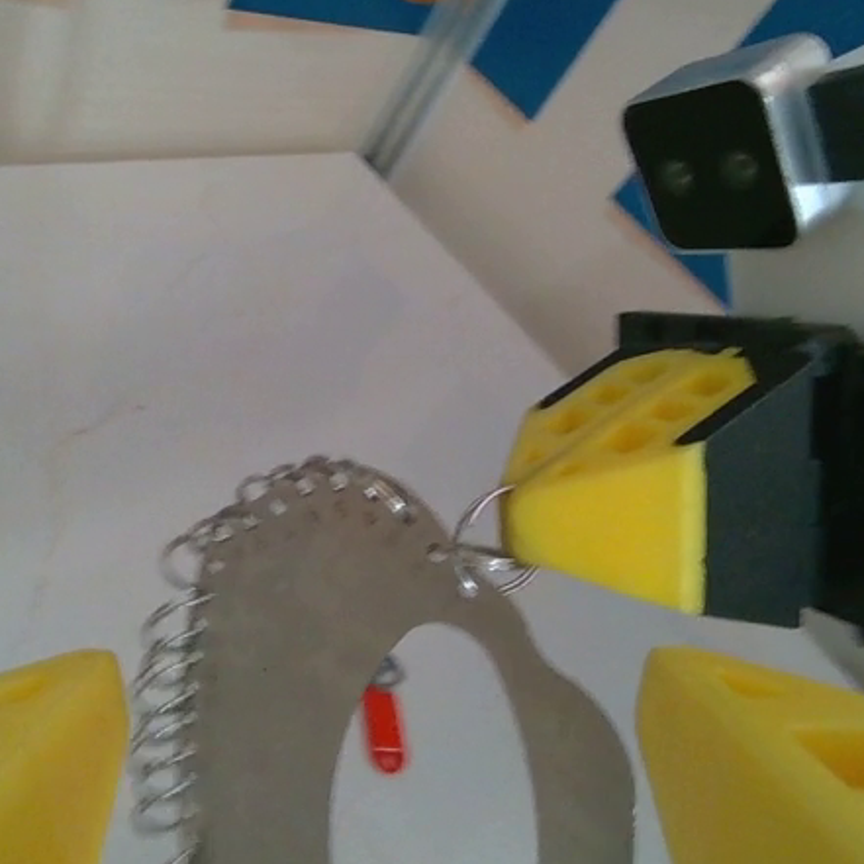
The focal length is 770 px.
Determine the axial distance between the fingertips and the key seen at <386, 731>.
21.7 centimetres
